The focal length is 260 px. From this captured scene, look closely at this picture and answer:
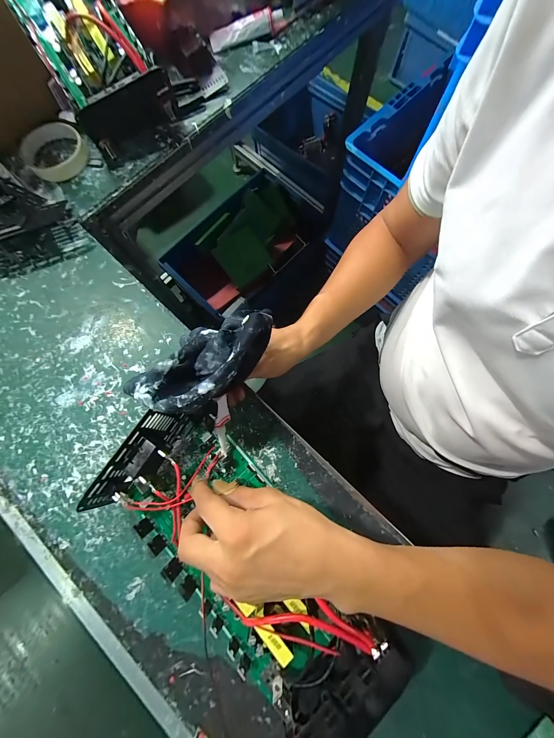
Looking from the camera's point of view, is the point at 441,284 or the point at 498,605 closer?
the point at 498,605

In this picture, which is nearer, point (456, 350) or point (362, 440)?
point (456, 350)

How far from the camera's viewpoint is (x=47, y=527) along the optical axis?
0.285 metres

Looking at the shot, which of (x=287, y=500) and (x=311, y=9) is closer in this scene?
(x=287, y=500)

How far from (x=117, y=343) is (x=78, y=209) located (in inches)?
8.33

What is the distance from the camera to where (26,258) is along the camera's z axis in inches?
13.96

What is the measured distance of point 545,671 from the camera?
0.593 feet

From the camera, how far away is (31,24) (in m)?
0.360

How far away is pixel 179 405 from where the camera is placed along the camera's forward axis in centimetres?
21.5

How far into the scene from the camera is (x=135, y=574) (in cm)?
27.6

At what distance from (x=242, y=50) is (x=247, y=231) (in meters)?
0.505

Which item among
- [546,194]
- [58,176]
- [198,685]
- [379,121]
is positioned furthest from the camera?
[379,121]

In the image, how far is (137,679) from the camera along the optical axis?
25.8cm

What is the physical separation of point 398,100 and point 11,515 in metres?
0.998

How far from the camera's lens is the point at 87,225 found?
0.377m

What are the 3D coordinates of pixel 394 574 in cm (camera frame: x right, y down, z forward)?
(8.5, 14.9, 19.0)

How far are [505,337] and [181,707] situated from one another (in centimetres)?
45.4

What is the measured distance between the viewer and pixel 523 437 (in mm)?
287

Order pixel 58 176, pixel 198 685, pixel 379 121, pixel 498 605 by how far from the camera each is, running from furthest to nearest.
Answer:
pixel 379 121 → pixel 58 176 → pixel 198 685 → pixel 498 605

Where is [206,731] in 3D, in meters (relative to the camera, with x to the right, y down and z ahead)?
(-0.067, 0.348, 0.250)

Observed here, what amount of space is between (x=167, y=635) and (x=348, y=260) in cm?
47.8

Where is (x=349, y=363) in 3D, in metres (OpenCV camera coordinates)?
(0.133, -0.010, 0.480)

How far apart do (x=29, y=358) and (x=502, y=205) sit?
0.504 meters
